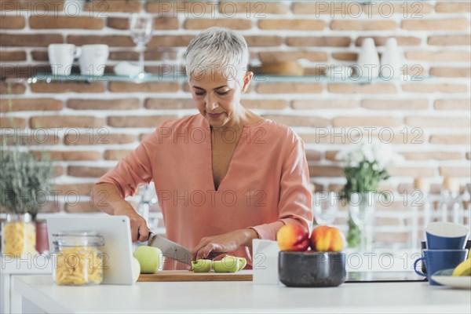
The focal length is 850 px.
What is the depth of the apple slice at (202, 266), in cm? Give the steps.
Edge pixels: (191, 265), (211, 265)
True size ≈ 5.6 cm
Apparent size = 211 - 191 = 20 px
Distance from the camera = focal length * true size / apparent size = 850 * 5.6 / 20 = 238.0 cm
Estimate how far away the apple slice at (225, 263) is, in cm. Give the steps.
Edge pixels: (212, 264), (239, 264)
True size ≈ 7.3 cm
Apparent size = 239 - 212 = 27 px
Distance from the camera = focal length * true size / apparent size = 850 * 7.3 / 27 = 229.8 cm
